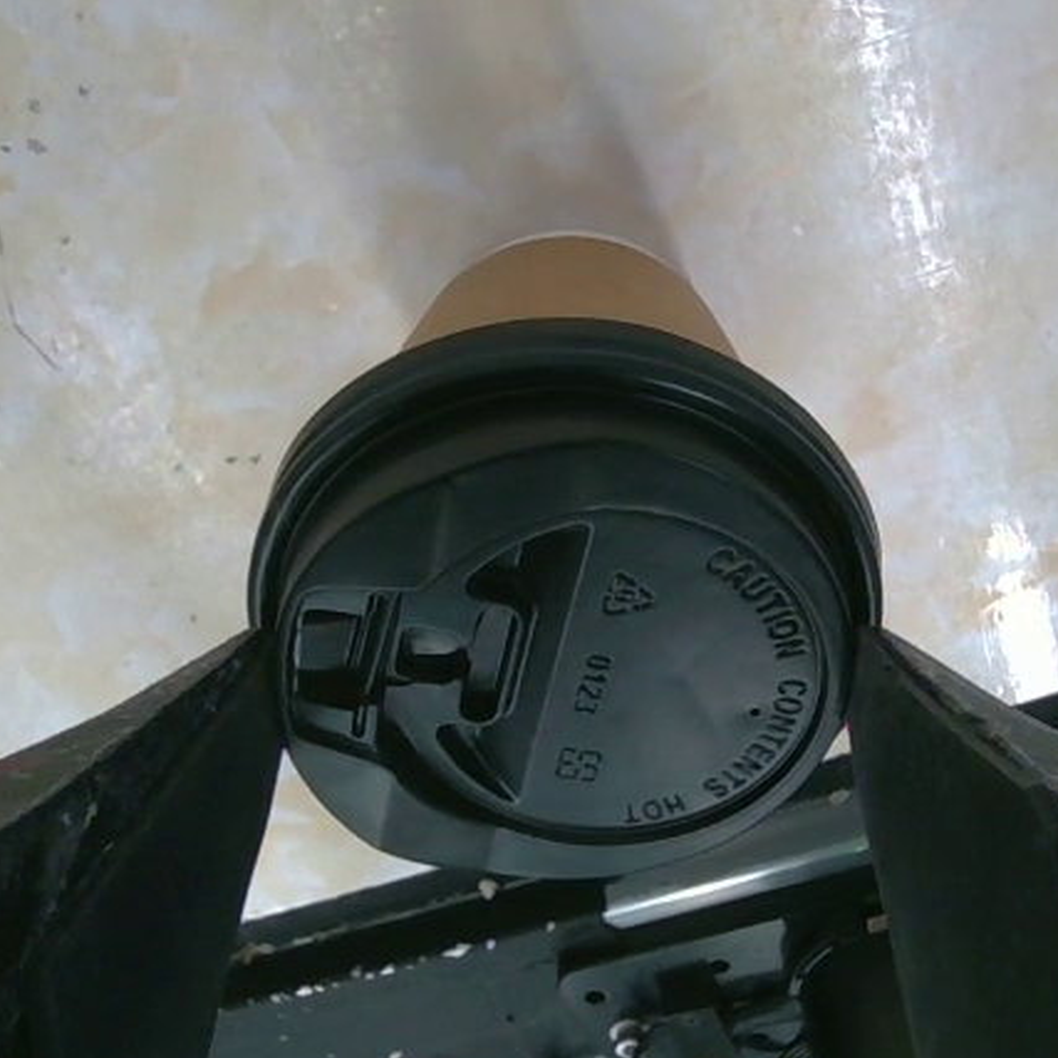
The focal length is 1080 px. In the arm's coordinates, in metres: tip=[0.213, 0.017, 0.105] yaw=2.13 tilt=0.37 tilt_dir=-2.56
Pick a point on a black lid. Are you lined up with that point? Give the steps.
Black lid: at (568, 553)
Going straight down, the gripper lands at: (567, 648)
Error right in the image: about 0.001 m
Error up in the image: about 0.022 m
Image right, in the arm's axes = (cos(yaw), sin(yaw)) = (cos(2.13), sin(2.13)) = (-0.531, 0.848)
Image up, in the arm's axes = (-sin(yaw), cos(yaw)) = (-0.848, -0.531)
Move = error right * image right + error up * image up = 0.001 * (-0.531, 0.848) + 0.022 * (-0.848, -0.531) = (-0.019, -0.011) m
Target = tip + move = (0.213, 0.017) + (-0.019, -0.011) = (0.194, 0.006) m
Length of the move = sqrt((-0.019)^2 + (-0.011)^2) = 0.022 m
Lined up (within 0.02 m)? 0.022 >= 0.02, so no
